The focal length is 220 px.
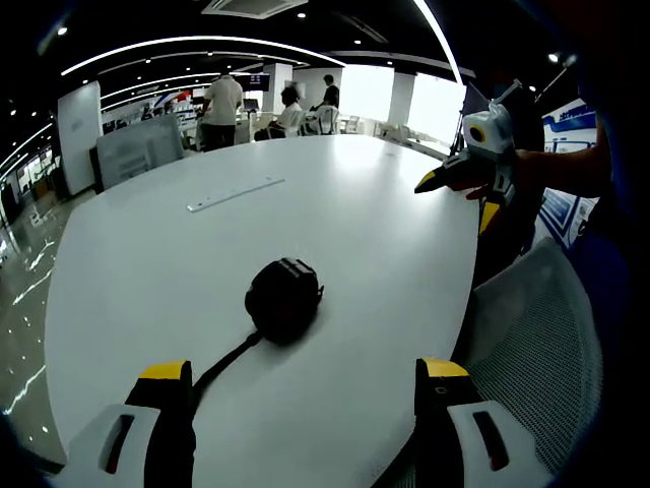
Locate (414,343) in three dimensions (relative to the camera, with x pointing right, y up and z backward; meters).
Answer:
(0.135, -0.115, -0.251)

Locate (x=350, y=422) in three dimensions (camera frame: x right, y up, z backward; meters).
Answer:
(0.038, -0.170, -0.173)

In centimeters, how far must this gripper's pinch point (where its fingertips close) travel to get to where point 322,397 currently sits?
11.9

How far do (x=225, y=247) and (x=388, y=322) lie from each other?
291 millimetres

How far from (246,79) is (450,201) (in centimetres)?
524.0

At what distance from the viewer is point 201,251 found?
346mm

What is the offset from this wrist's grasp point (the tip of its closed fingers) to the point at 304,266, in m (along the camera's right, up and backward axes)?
(-0.014, 0.047, -0.124)

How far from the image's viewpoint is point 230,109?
228.9 centimetres

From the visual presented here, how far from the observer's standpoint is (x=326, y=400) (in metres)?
0.192

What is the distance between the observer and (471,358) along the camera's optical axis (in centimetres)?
23.4

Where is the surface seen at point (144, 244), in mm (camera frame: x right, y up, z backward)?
(-346, 25, -343)

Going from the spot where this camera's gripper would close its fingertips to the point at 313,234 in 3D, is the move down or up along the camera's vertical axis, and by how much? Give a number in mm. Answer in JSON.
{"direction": "up", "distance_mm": 102}

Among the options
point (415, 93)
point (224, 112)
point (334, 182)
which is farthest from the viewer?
point (415, 93)

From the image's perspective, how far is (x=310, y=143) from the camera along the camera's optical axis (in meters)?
1.095

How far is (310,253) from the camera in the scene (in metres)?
0.370

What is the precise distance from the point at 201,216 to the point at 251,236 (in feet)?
0.498

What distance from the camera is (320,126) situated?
3.308 m

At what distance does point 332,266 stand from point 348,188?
352 millimetres

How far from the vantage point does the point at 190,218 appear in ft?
1.398

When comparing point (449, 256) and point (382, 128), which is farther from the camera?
point (382, 128)

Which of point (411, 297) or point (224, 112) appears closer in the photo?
point (411, 297)

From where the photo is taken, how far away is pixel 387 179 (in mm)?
742

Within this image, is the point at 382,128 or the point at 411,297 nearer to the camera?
the point at 411,297

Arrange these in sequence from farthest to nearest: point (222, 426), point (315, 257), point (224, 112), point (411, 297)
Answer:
point (224, 112)
point (315, 257)
point (411, 297)
point (222, 426)

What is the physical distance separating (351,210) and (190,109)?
6.241 metres

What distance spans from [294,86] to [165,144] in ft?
12.398

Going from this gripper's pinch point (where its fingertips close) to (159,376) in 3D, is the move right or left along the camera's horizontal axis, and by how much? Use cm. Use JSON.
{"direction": "left", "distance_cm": 7.6}
